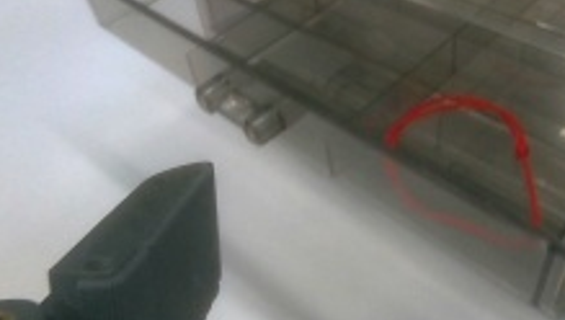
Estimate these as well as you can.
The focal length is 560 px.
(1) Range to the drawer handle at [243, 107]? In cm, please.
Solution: About 18.5 centimeters.
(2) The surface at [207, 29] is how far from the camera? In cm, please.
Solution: Somewhere near 28.6 centimeters.
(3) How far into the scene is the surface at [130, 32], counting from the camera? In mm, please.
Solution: Somewhere near 238 millimeters.
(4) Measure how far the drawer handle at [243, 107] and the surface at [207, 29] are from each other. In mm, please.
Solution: My estimate is 114 millimeters.
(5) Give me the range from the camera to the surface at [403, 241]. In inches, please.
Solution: Roughly 9.6 inches.
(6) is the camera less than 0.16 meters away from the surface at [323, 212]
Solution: No
